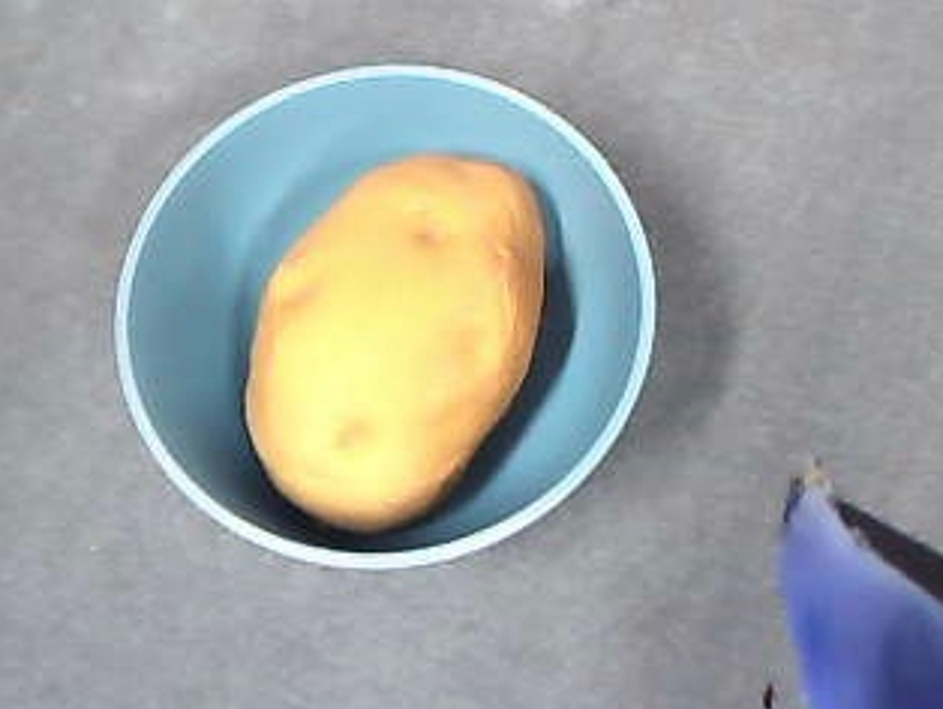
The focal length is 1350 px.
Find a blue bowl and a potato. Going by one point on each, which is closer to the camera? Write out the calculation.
Blue bowl: at (175, 325), depth ≈ 32.6 cm
Potato: at (394, 337), depth ≈ 29.5 cm
Comparison: 29.5 < 32.6
Closer to the camera: potato
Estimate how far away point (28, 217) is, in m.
0.386
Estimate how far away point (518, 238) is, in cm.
31.7
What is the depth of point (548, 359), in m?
0.339
